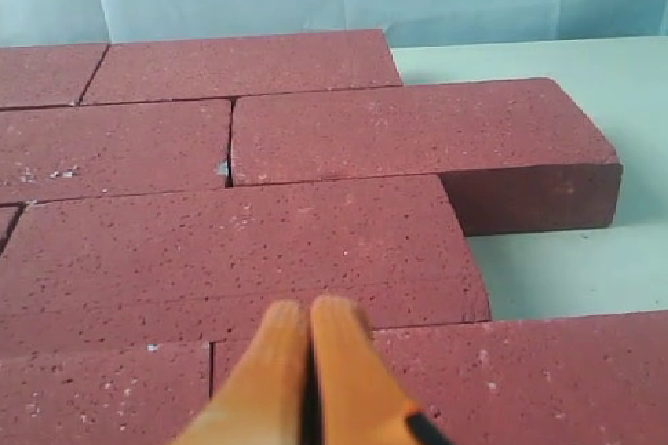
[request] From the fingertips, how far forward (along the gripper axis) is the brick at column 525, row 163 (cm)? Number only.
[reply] 27.8
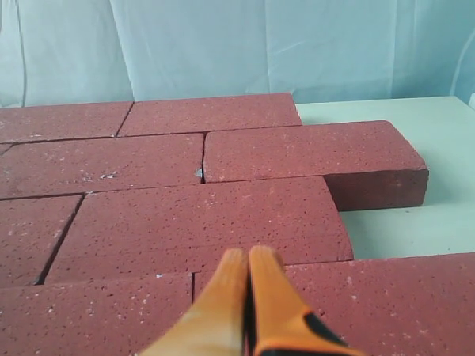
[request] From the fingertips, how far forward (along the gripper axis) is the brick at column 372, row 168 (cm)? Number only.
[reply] 28.1
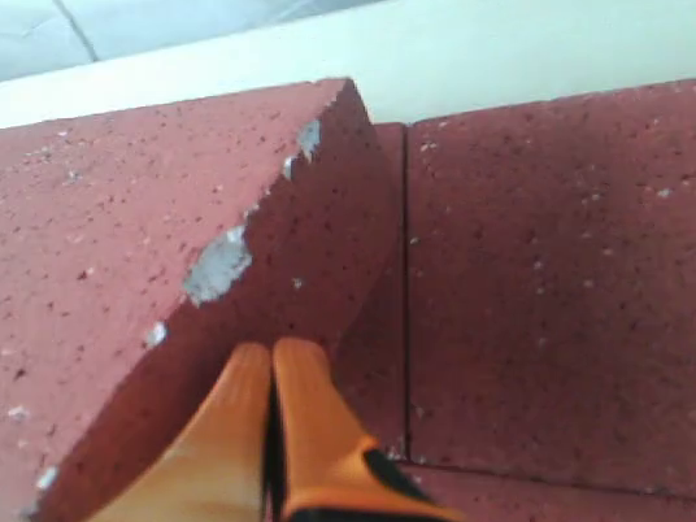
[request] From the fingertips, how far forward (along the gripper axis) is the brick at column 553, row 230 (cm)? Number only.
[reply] 7.9
